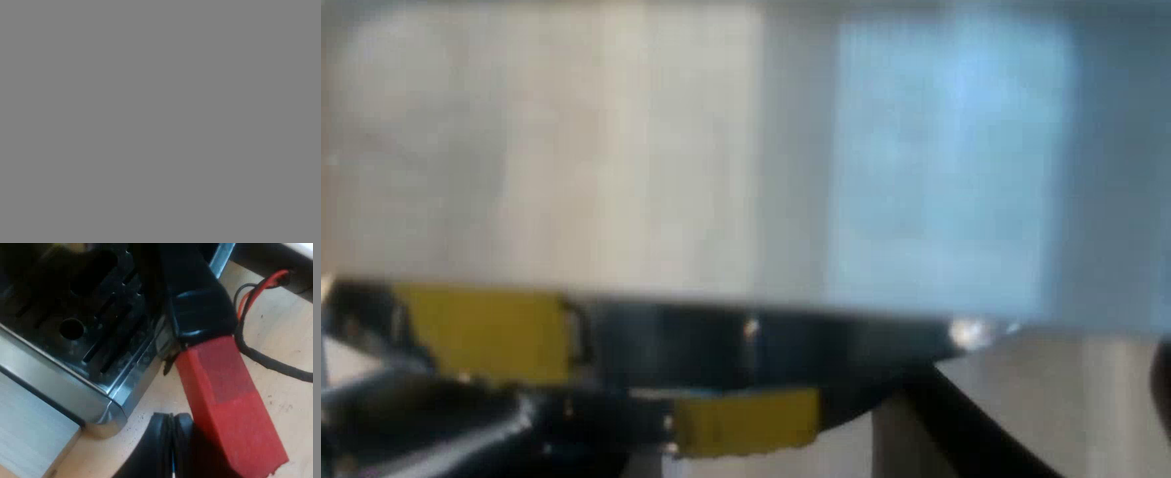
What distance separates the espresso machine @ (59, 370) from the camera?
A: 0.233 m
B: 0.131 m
A: 0.233 m
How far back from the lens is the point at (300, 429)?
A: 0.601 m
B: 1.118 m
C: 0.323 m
C: 0.323 m
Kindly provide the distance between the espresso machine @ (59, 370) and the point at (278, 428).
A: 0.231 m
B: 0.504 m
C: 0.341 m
A: 0.231 m
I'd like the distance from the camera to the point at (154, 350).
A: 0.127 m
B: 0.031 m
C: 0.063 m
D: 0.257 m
D: 0.257 m
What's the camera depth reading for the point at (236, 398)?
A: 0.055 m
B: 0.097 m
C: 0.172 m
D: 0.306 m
B: 0.097 m
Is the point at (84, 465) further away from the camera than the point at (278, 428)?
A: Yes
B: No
B: No
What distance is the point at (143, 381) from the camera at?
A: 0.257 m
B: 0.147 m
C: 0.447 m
A: 0.257 m
